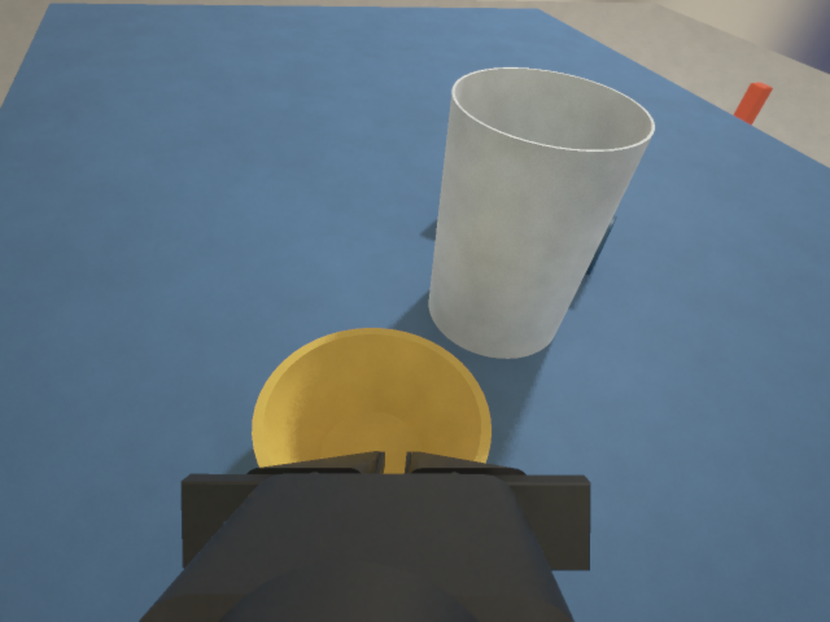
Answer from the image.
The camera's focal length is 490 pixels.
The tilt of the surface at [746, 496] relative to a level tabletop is 0°.
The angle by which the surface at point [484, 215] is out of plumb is 2°.
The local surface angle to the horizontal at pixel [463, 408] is 61°.
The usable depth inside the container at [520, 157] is 5.4 in.
